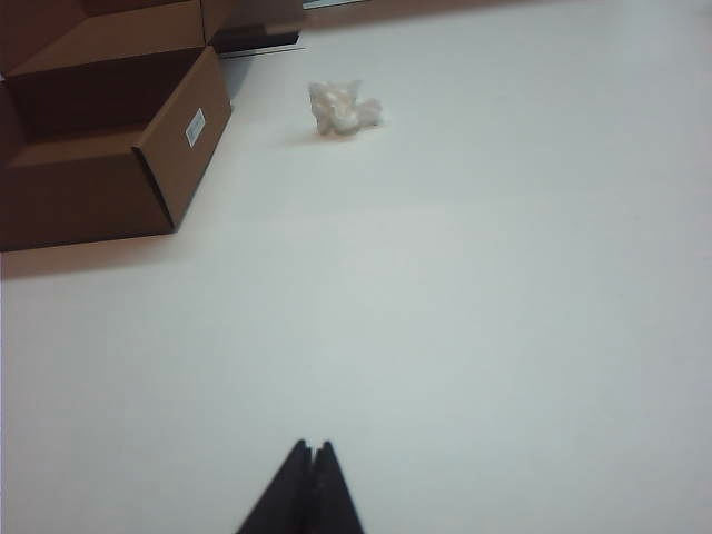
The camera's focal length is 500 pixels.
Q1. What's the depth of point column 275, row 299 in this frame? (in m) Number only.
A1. 0.278

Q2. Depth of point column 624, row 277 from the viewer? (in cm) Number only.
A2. 25.4

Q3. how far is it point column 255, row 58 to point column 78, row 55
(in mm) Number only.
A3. 181

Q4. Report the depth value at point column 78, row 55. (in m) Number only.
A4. 0.472

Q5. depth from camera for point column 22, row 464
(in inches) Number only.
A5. 8.8

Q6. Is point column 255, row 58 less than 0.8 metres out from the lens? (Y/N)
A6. Y

